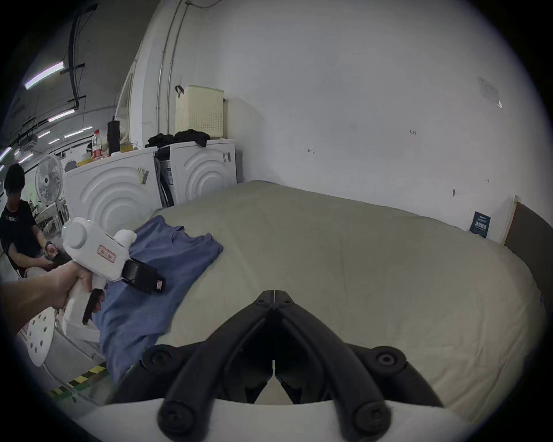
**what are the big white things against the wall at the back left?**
Front-loading washers or dryers

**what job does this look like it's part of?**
Handling laundry, probably folding a garment

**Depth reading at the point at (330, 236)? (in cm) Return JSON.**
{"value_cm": 48.3}

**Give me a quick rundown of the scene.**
A black gripper points out over a bed-like surface with an olive-green cover, set against a plain white wall. A hand on the left holds a white and black device over a blue garment. Behind that are two white front-loading machines with items on top, and a person in dark clothes sits at the far left.

